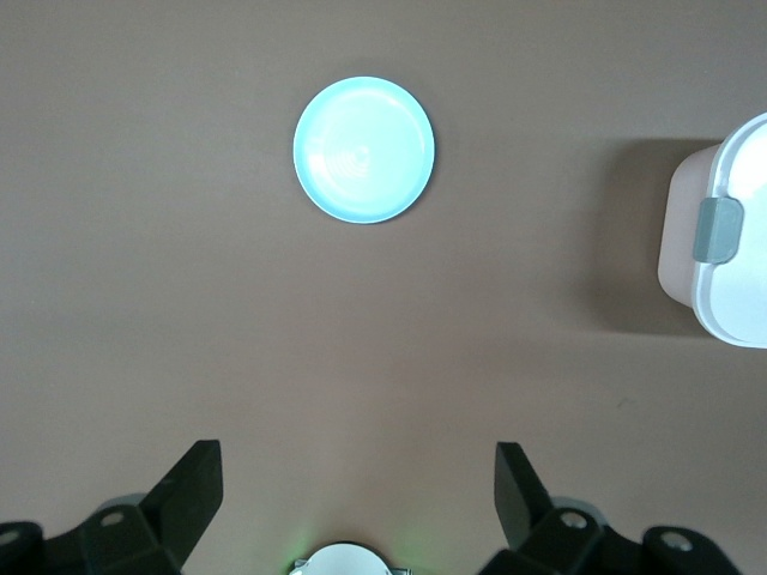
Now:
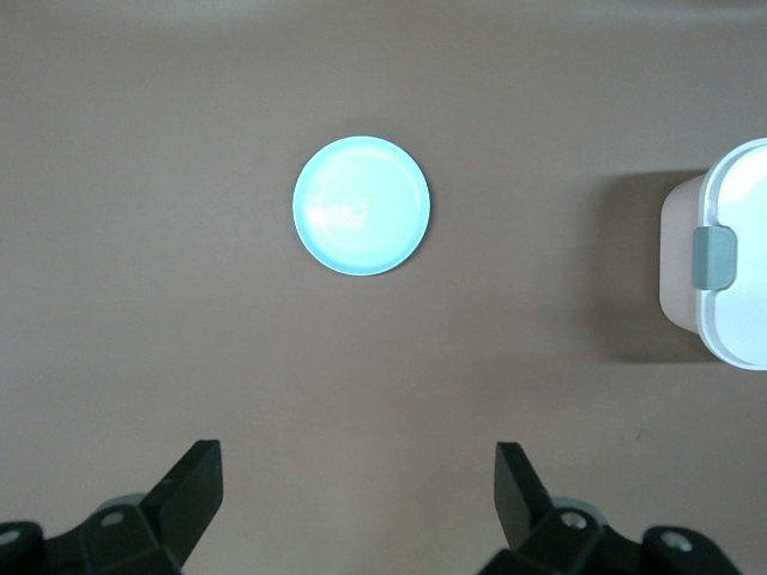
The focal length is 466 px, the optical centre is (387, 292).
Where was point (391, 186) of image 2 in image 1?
[396, 132]
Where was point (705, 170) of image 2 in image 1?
[720, 140]
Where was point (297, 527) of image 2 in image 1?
[280, 466]
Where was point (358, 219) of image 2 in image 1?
[360, 165]
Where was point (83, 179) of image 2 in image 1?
[77, 101]
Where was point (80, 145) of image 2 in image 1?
[74, 64]
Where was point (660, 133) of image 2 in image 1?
[681, 97]
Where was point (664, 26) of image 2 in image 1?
out of view
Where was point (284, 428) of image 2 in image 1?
[273, 370]
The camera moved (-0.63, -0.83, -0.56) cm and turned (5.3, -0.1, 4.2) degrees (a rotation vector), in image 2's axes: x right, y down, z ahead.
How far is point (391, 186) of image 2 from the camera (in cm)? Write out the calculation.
In image 1: (396, 132)
Lens distortion: small
With the camera's turn undone = (396, 132) rotated by (-5.3, 0.1, -4.2) degrees = (387, 179)
Parallax in y = 179 - 186 = -7 px, too small to triangulate
Depth ≈ 63.0 cm
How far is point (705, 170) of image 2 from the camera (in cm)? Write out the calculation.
In image 1: (720, 140)
Lens distortion: small
With the camera's turn undone = (720, 140) rotated by (-5.3, 0.1, -4.2) degrees = (702, 163)
Parallax in y = 163 - 170 = -7 px, too small to triangulate
Depth ≈ 61.0 cm
